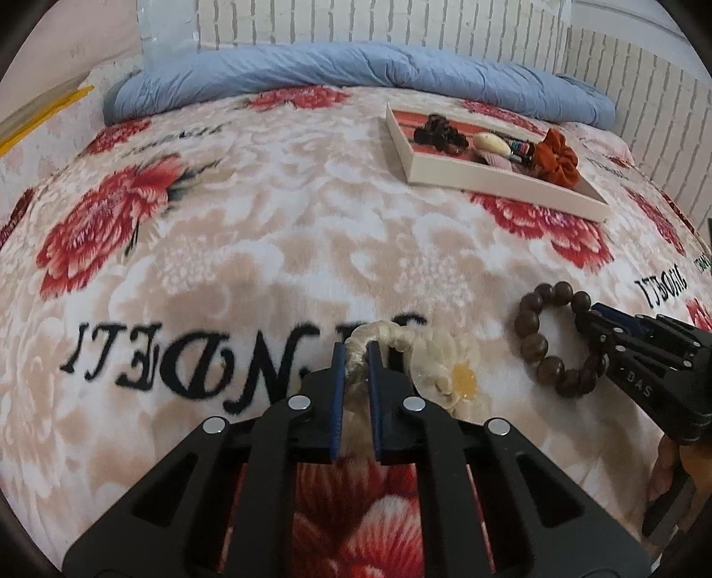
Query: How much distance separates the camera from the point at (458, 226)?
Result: 9.2 inches.
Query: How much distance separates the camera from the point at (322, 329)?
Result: 6.2 inches.
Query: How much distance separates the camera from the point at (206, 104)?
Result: 21.9 inches.
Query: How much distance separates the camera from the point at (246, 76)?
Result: 21.8 inches.
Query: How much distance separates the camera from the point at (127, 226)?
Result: 8.2 inches.
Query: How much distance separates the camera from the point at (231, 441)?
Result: 2.5 inches.
